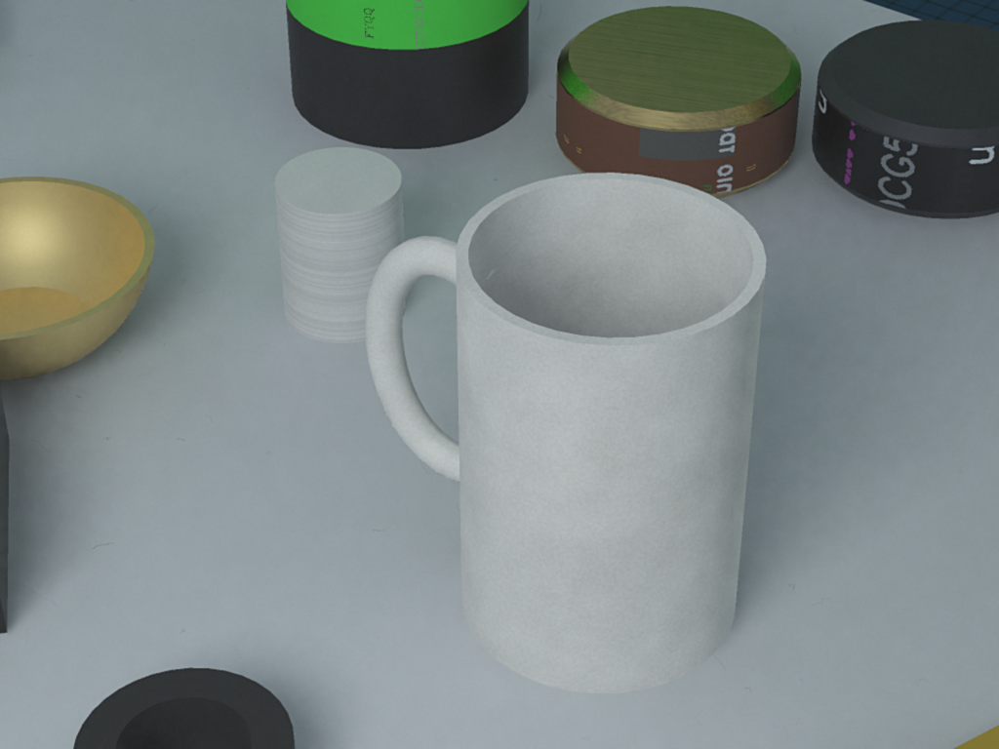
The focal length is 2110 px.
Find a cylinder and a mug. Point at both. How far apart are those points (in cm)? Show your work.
Cylinder: pixel (335, 237), depth ≈ 63.4 cm
Mug: pixel (590, 422), depth ≈ 48.5 cm
Difference across the image ≈ 8.8 cm
Depth difference = 63.4 − 48.5 = 14.9 cm
Distance = √(difference across the image² + depth difference²) = √(8.8² + 14.9²) = 17.3 cm
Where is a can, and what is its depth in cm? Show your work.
Location: (678, 98)
Edges: (557, 74), (797, 119)
Size in pixels = √((797 − 557)² + (119 − 74)²) = 244 px
True size ≈ 8.4 cm
Distance = focal length × true size / size in pixels = 2110 × 8.4 / 244 = 72.6 cm
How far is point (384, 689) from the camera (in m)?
0.54
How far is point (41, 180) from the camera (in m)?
0.67
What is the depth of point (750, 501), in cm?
59.7
